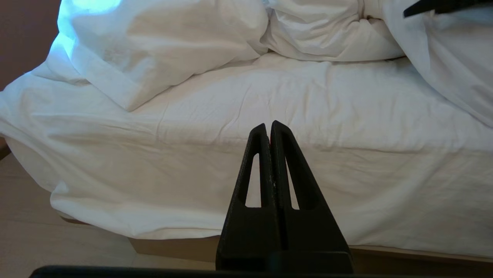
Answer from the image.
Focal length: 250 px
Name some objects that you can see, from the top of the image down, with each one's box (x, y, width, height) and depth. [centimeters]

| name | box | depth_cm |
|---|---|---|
| white pillow | [58, 0, 210, 110] | 43.4 |
| white pillow | [262, 0, 141, 61] | 48.5 |
| white pillow | [383, 0, 110, 127] | 40.4 |
| white bed sheet | [0, 54, 493, 204] | 38.9 |

